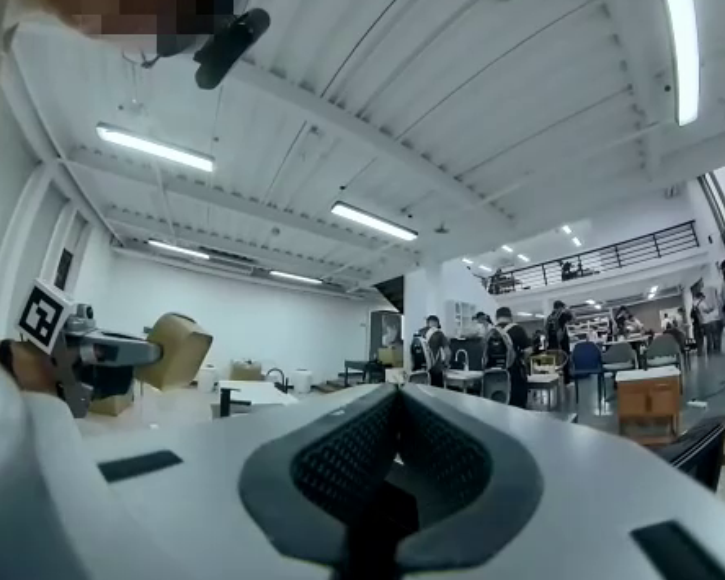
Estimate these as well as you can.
the surface at (227, 370) camera range (feet) = 17
camera-to-surface at (426, 208) distance (feet) = 10
camera range to the surface at (320, 97) (feet) = 5
the surface at (340, 175) z distance from camera (feet) = 8
range to the surface at (479, 54) (feet) = 4
